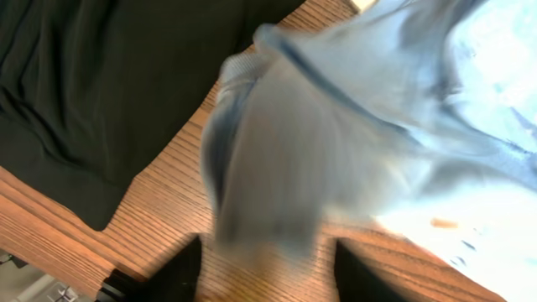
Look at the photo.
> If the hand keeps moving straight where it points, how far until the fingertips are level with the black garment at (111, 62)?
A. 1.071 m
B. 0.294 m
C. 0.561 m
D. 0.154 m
D
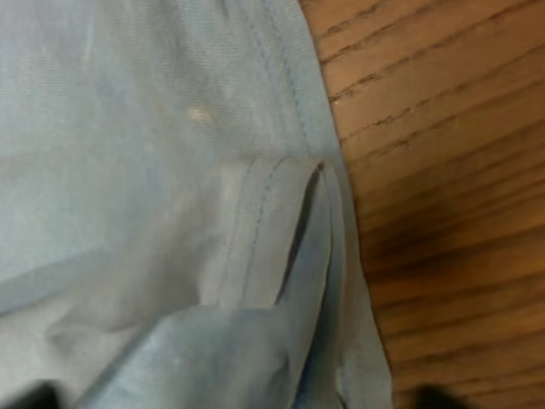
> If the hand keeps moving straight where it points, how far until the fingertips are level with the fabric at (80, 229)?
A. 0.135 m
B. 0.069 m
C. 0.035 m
B
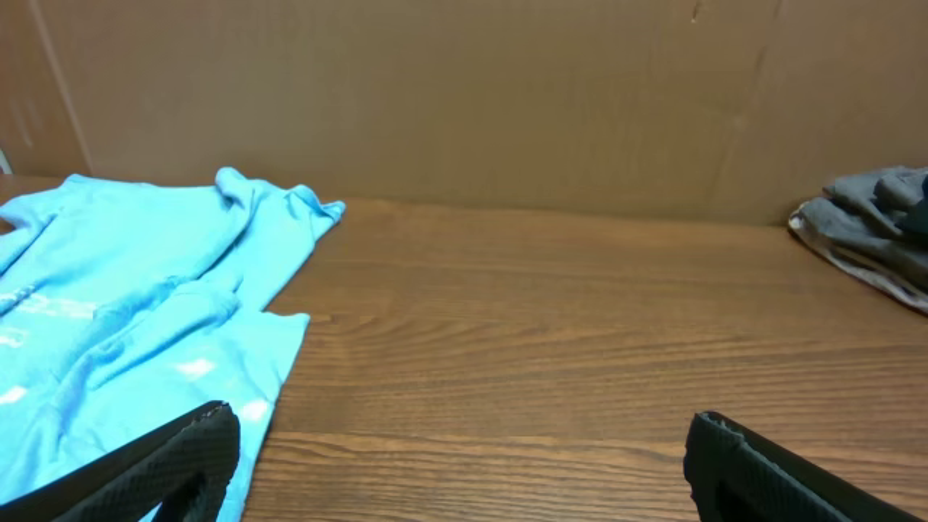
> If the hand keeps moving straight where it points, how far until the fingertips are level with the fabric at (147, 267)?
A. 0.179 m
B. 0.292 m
B
